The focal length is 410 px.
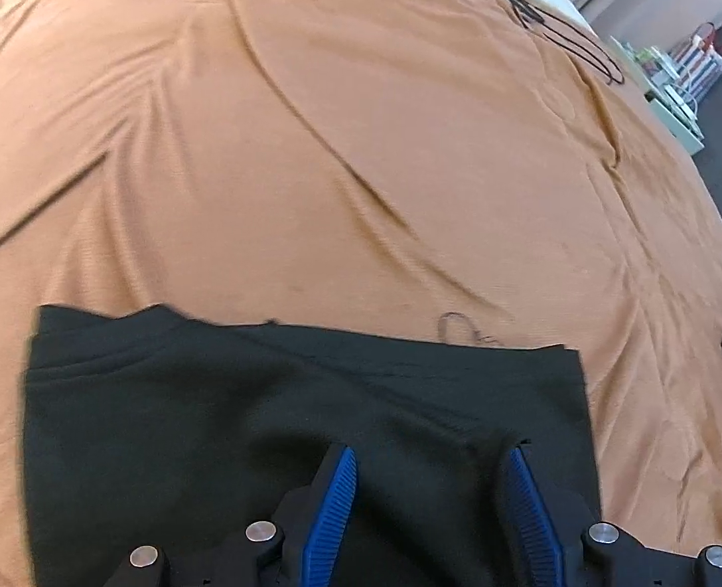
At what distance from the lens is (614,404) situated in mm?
217

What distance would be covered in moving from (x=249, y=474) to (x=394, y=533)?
56mm

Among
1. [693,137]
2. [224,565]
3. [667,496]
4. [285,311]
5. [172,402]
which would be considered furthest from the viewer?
[693,137]

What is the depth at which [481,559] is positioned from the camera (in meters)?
0.13

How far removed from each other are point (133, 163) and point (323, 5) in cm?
23.5

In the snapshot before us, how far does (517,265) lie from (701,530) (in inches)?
10.61

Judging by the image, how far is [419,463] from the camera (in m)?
0.14

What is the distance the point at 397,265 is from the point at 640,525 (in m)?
0.22

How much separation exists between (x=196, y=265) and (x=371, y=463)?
10.9 centimetres

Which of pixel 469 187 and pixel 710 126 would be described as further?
pixel 710 126

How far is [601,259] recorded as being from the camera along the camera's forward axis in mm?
287

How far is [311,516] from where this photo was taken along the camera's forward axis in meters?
0.08

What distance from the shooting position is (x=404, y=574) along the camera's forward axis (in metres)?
0.12

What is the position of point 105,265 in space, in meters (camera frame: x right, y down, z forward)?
(-0.112, -0.015, 0.152)

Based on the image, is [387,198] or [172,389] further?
[387,198]

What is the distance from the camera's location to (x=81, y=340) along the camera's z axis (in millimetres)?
124

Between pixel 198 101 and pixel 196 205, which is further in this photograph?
pixel 198 101

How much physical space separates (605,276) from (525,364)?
0.16 metres

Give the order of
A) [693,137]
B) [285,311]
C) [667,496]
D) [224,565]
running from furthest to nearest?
[693,137], [667,496], [285,311], [224,565]

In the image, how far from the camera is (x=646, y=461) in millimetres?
207

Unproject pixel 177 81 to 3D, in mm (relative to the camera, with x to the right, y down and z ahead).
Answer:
(-121, -137, 217)

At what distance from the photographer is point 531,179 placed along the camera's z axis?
0.967 feet

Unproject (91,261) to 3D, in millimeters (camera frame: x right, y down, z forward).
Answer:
(-119, -17, 150)
